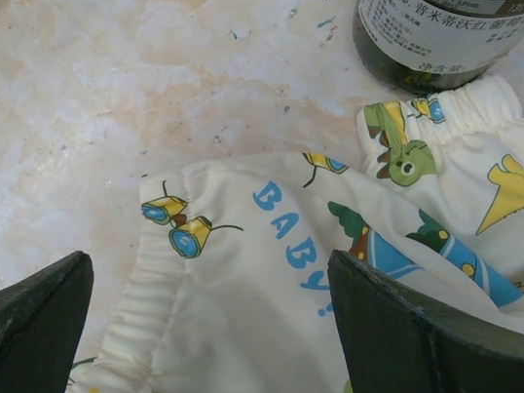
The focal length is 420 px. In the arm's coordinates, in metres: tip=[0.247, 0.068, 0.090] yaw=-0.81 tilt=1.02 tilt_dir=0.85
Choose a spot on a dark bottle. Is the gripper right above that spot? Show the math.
Dark bottle: pixel (446, 18)
Spot straight below the gripper: (228, 263)
Error right in the picture ~ 0.085 m
Error up in the picture ~ 0.085 m
Picture right, in the arm's axes = (cos(yaw), sin(yaw)) = (cos(-0.81), sin(-0.81)) = (0.689, -0.724)
Picture up, in the arm's axes = (-sin(yaw), cos(yaw)) = (0.724, 0.689)
Move = error right * picture right + error up * picture up = 0.085 * (0.689, -0.724) + 0.085 * (0.724, 0.689) = (0.120, -0.003) m
Target = tip + move = (0.247, 0.068) + (0.120, -0.003) = (0.367, 0.065) m
Length of the move = sqrt(0.120**2 + (-0.003)**2) = 0.120 m
Lined up (within 0.02 m)? 0.120 >= 0.02, so no
